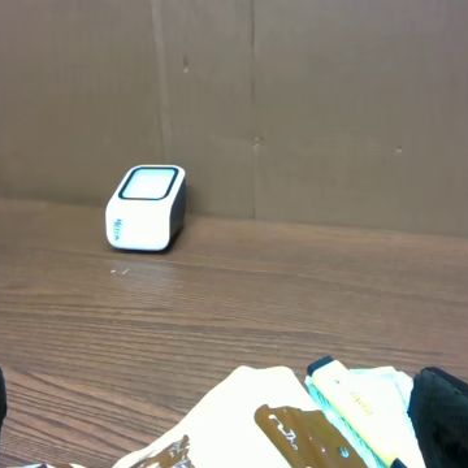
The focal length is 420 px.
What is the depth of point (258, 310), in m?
0.44
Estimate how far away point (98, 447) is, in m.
0.30
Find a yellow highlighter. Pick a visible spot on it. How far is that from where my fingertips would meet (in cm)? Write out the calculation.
Where the fingertips would meet: at (209, 387), depth ≈ 9.5 cm
Yellow highlighter: at (391, 442), depth ≈ 25.4 cm
Ahead = object depth - fingertip depth = 25.4 - 9.5 = 15.9 cm
Right of the fingertips ≈ 11.0 cm
Down from the fingertips ≈ 9.3 cm
Straight-line distance = √(ahead² + right² + down²) = √(15.9² + 11.0² + 9.3²) = 21.5 cm
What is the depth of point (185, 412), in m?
0.32
